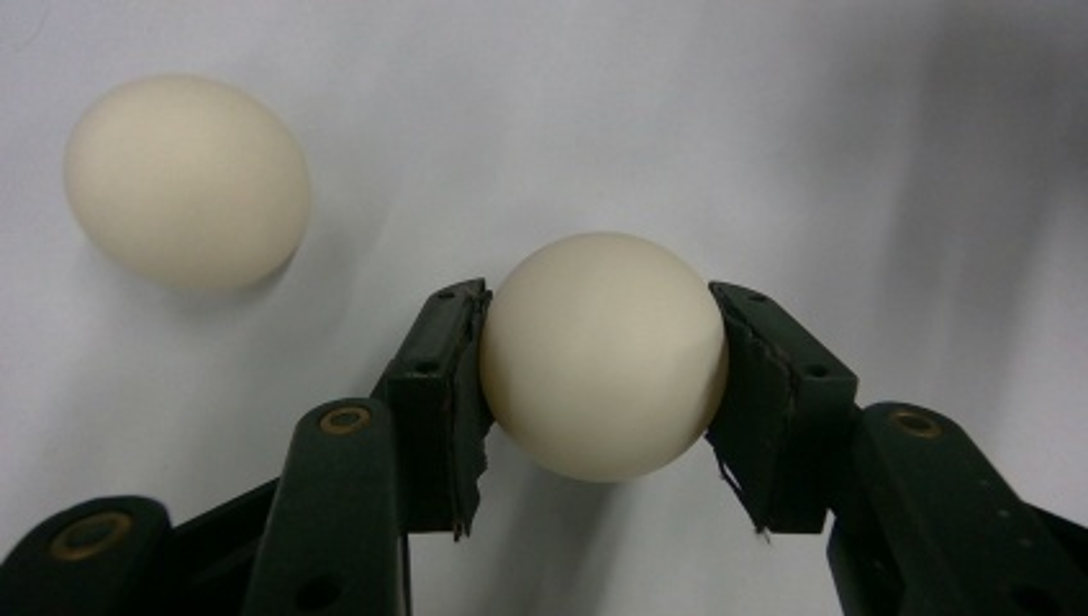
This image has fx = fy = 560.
What's the distance to the smooth cream-white round ball at [601, 347] from the camera position, in inches? No need to be exact. Leave out the unit.
3
